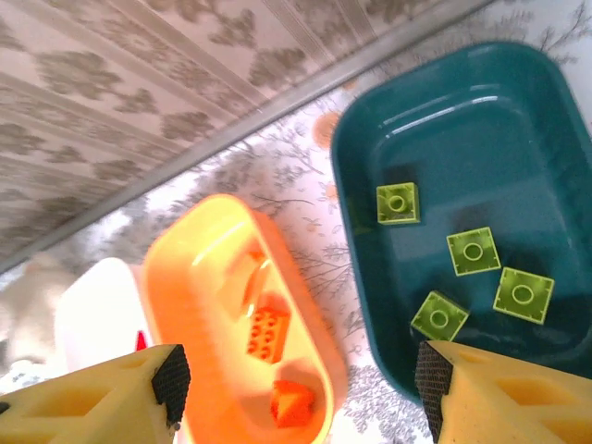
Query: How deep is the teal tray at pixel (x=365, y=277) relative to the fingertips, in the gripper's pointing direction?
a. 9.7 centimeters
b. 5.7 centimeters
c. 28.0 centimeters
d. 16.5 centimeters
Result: d. 16.5 centimeters
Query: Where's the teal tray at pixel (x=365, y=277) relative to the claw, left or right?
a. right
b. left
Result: a. right
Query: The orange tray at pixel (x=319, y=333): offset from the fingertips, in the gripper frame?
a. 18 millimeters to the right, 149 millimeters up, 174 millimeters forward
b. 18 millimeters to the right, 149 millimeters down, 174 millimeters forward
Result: b. 18 millimeters to the right, 149 millimeters down, 174 millimeters forward
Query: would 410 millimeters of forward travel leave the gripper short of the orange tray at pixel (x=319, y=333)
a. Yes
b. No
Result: b. No
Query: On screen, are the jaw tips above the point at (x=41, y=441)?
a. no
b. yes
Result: b. yes
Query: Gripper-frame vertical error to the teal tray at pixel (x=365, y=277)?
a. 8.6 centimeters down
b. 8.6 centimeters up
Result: a. 8.6 centimeters down
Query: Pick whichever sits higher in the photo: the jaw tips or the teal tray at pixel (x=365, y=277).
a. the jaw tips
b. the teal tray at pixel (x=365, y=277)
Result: b. the teal tray at pixel (x=365, y=277)
